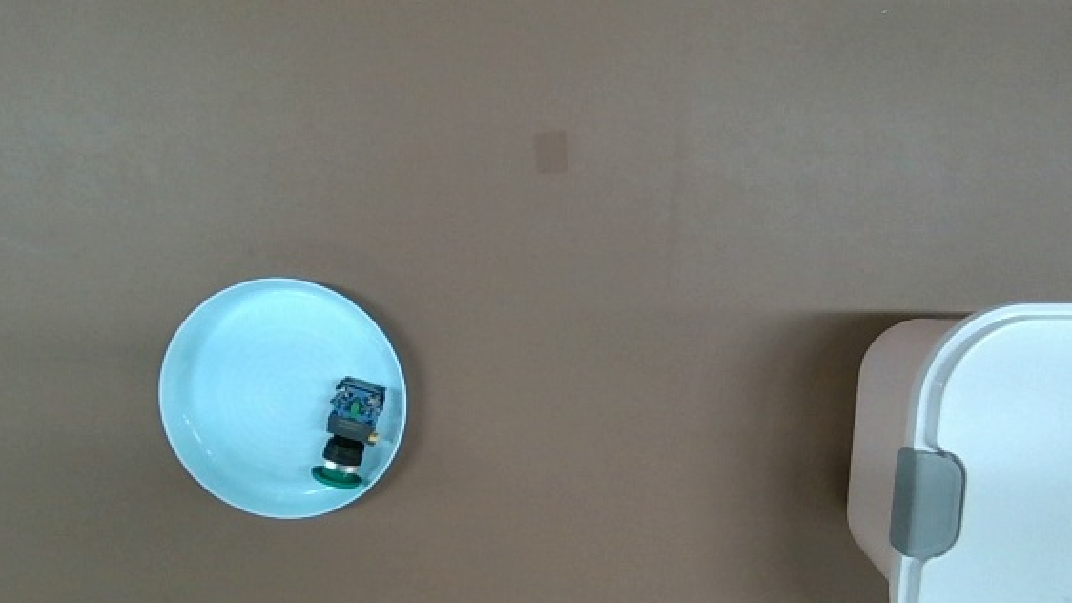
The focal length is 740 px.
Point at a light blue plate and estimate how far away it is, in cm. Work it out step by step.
Position in the image: (258, 357)
Opposite edges: (195, 310), (371, 487)
Span in pixels = sqrt((371 - 195)^2 + (487 - 310)^2) = 250 px
True span: about 18.6 cm
Depth = focal length * true span / span in pixels = 740 * 18.6 / 250 = 55.1 cm
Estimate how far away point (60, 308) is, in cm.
55.9
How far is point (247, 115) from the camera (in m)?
0.54
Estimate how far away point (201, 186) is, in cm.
54.7
